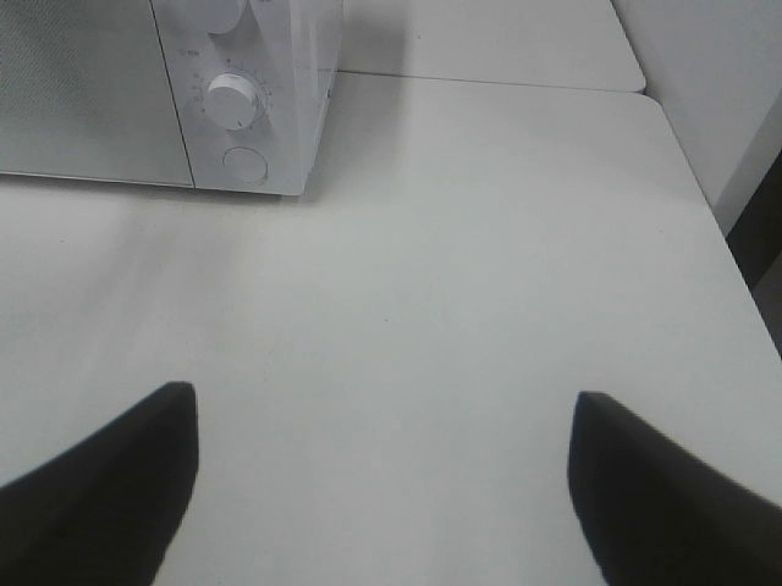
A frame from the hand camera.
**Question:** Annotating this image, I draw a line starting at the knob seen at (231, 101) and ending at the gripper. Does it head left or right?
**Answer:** Right

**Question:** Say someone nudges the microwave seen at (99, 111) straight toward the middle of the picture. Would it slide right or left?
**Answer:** Right

